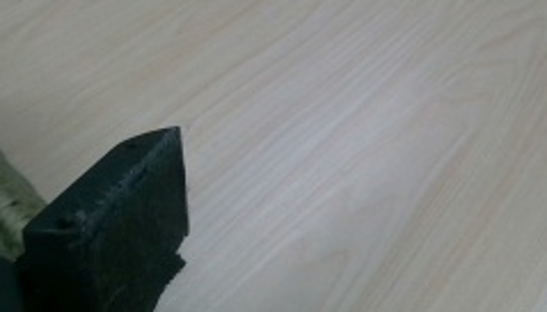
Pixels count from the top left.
Find the depth of the spot at (442, 17). Answer: Estimated at 35 centimeters.
Work out how far the spot at (330, 290) is from the camera's viewpoint. Answer: Its depth is about 25 centimeters.
The spot at (394, 308) closer than 15 centimeters to the lens? Write 1 for yes and 0 for no. Answer: 0
How far is the spot at (241, 90) from where the picture was taken? Answer: Approximately 32 centimeters.
How far does the spot at (74, 28) lie from the point of view of this shot? Answer: About 35 centimeters.
